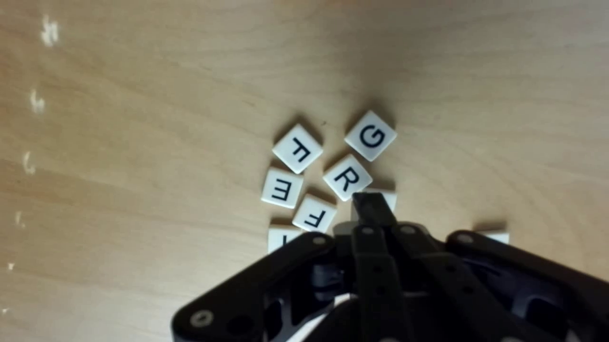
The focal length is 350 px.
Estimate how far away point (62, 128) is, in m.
0.173
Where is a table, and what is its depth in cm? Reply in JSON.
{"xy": [142, 190], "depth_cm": 18.5}
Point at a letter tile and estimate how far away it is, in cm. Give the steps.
Location: (282, 187)
Opposite edges: (264, 183), (299, 193)
Size in the image = √((299 - 264)² + (193 - 183)²) = 36 px
True size ≈ 1.9 cm
Depth = focal length · true size / size in the image = 350 · 1.9 / 36 = 18.5 cm
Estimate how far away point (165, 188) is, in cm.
18.4
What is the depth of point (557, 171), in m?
0.176
